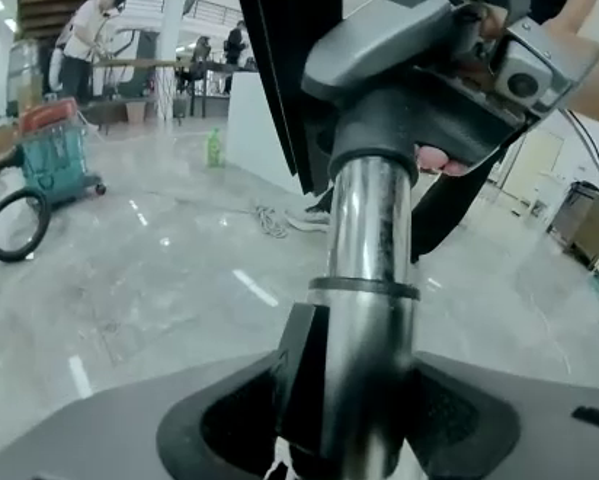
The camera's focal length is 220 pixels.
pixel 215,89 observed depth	310.6 centimetres
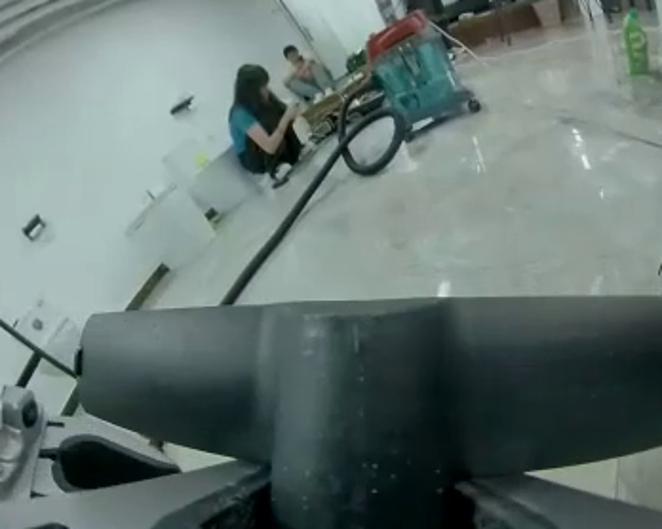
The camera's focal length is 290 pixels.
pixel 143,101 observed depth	235.8 centimetres
